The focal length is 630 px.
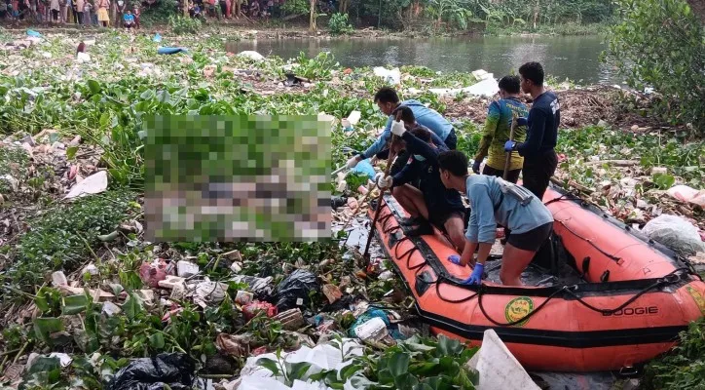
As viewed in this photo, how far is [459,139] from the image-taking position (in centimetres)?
757

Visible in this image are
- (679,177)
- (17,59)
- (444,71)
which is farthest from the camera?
(444,71)

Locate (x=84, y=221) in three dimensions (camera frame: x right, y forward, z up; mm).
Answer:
(-2077, 4906, -207)

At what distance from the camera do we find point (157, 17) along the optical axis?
24875mm

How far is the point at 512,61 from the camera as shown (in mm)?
20844

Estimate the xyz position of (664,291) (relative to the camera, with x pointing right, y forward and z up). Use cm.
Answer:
(165, 336, -51)

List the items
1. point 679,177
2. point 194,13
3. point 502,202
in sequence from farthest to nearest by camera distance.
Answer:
point 194,13, point 679,177, point 502,202

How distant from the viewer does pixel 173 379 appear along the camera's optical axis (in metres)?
3.36

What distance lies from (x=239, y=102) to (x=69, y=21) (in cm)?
1695

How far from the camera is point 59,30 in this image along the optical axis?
2017 cm

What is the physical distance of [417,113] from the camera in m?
5.41

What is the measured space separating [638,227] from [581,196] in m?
0.67

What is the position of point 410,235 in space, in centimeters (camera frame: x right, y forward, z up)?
(43, 468, -30)

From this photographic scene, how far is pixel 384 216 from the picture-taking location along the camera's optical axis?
517cm

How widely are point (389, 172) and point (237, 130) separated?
1.25 m

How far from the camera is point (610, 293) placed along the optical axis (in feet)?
11.2

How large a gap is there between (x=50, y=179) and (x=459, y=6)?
28.6m

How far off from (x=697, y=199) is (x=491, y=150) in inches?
82.0

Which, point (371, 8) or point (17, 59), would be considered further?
point (371, 8)

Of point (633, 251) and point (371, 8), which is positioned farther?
point (371, 8)

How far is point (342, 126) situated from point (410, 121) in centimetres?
347

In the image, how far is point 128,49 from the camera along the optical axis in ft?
51.1

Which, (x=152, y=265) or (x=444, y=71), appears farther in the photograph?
(x=444, y=71)
